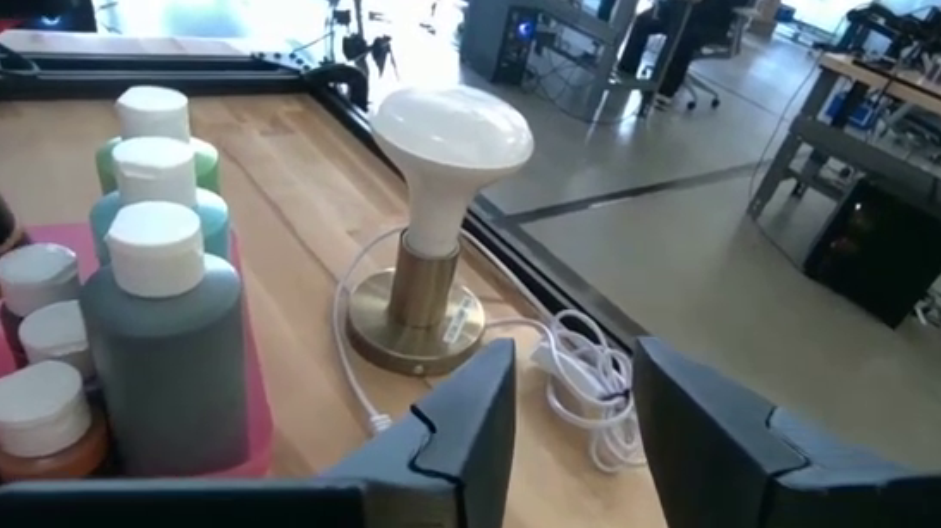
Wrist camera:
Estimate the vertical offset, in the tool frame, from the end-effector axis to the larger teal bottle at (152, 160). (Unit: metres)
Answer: up: 0.021 metres
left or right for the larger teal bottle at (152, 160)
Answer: left
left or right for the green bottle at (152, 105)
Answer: left
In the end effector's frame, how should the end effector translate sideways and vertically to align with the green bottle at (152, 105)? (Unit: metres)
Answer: left: 0.178 metres, up: 0.038 metres
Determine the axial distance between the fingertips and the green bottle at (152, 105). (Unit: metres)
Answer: around 0.156 metres
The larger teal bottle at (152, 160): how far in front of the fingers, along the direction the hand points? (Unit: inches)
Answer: around 4.6 inches
